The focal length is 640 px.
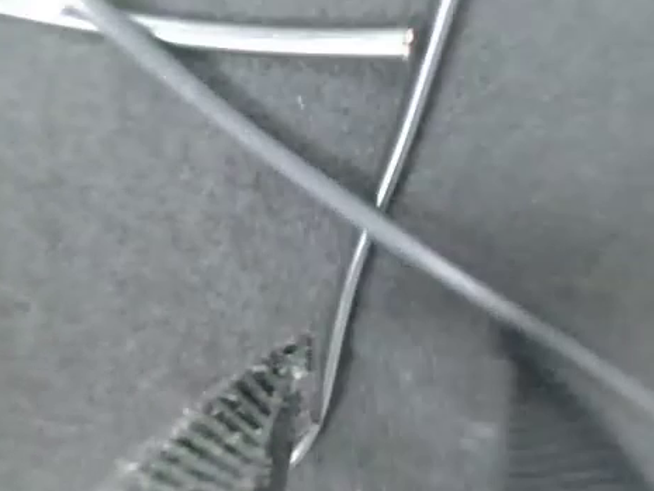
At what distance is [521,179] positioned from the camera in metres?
0.119

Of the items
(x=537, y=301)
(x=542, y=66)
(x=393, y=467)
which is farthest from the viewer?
(x=393, y=467)

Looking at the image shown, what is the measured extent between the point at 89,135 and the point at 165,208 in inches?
0.74

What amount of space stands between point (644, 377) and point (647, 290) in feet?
0.074

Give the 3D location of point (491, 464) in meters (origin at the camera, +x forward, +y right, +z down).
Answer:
(0.151, 0.040, 0.053)

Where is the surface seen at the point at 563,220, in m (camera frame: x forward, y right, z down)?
(0.122, 0.046, -0.005)

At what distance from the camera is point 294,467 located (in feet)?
0.515

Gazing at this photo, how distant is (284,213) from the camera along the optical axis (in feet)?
0.416

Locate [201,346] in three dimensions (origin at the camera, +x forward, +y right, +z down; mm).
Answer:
(143, -28, 23)

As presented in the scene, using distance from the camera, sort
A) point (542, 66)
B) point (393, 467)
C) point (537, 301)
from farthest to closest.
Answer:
point (393, 467), point (537, 301), point (542, 66)

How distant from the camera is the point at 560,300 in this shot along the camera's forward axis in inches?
5.11

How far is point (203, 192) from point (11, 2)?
4.4 centimetres

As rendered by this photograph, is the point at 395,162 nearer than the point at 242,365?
Yes

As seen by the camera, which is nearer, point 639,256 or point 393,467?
point 639,256

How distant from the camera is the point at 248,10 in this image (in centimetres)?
11.1

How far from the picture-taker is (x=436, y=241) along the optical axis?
12.6 cm

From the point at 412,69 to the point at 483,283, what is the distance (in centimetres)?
4.6

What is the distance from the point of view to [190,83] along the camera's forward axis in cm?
11.7

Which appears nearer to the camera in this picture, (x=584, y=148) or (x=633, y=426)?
(x=584, y=148)

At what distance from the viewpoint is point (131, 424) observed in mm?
155

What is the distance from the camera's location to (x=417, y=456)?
0.499ft

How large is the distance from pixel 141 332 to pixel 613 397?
10.6 cm
